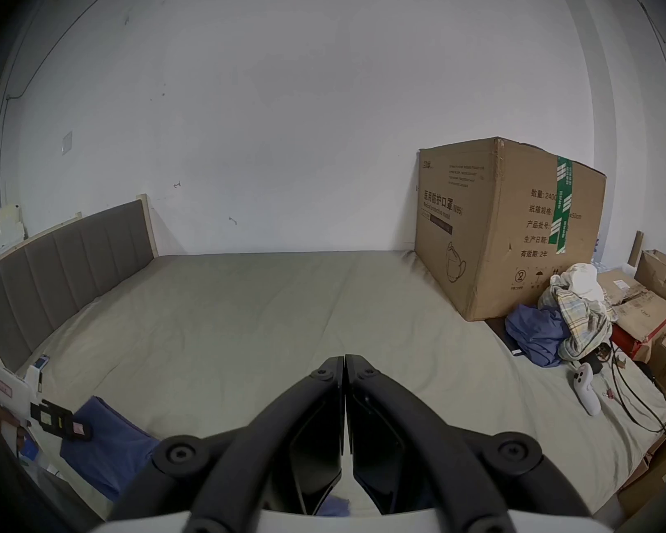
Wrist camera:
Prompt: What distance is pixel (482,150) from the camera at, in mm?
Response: 460 mm.

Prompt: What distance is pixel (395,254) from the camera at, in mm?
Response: 1080 mm.

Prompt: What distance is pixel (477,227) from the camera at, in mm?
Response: 533 mm.

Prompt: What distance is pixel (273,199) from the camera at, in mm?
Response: 1081 mm.

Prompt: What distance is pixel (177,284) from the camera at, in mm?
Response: 836 mm.

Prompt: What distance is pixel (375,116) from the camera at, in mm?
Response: 904 mm.

